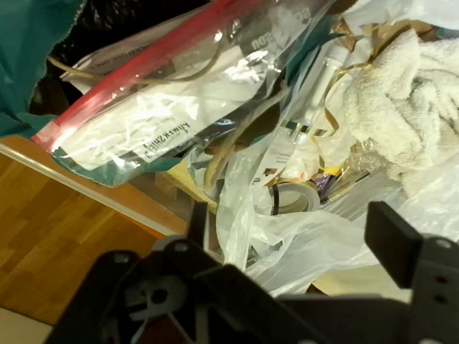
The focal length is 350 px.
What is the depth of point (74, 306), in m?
0.09
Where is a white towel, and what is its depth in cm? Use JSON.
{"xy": [409, 97], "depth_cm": 34.4}
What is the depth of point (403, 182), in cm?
38.7
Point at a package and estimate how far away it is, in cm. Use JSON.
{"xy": [198, 82], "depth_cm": 24.6}
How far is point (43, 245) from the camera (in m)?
1.95
